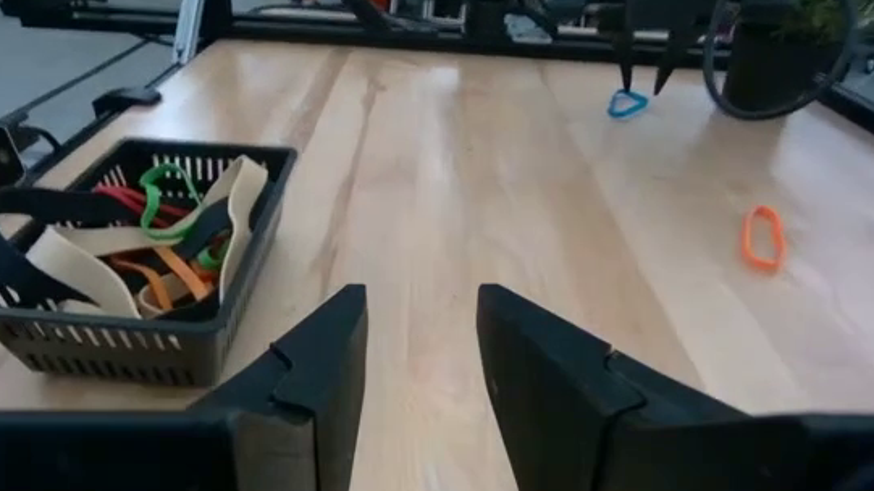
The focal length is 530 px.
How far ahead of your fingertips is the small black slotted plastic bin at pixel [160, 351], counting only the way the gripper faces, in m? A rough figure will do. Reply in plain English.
About 0.08 metres along the axis.
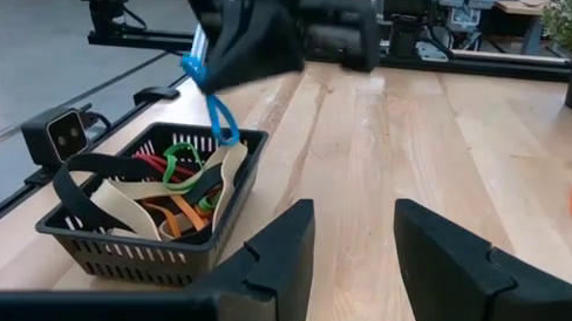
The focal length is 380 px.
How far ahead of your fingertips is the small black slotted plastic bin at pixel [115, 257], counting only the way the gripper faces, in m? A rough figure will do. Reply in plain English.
About 0.11 metres along the axis.
